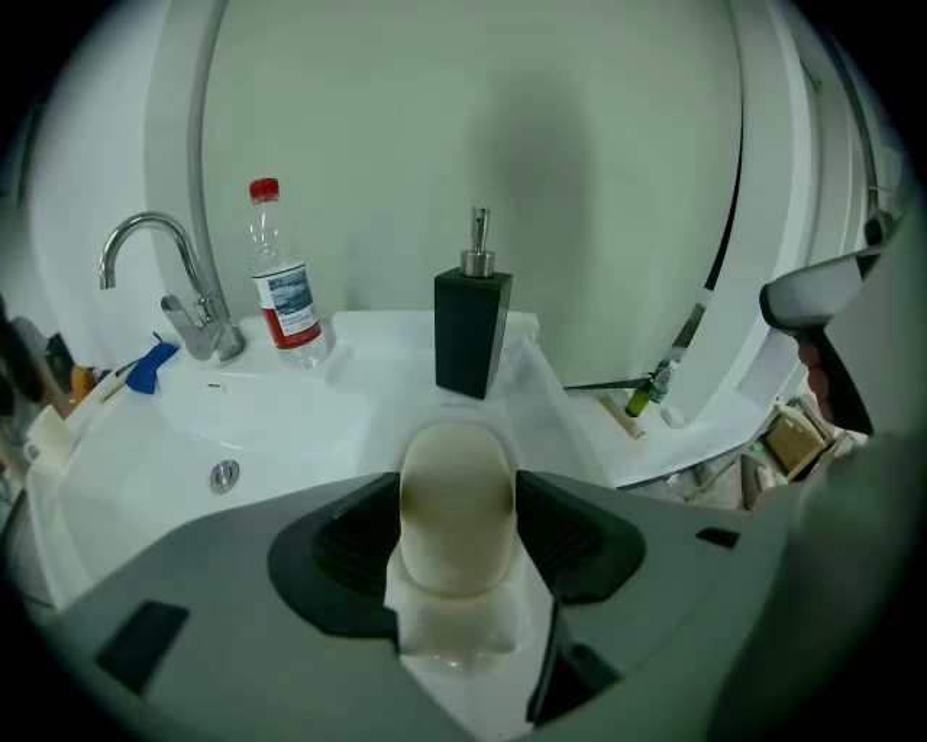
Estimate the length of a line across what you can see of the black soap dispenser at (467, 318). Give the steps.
Real span ≈ 18.7 cm
Edge pixels: (457, 392), (483, 209)
Span in pixels = √((483 − 457)² + (392 − 209)²) = 185 px
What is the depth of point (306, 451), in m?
0.19
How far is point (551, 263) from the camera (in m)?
0.46
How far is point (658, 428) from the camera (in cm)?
65.1
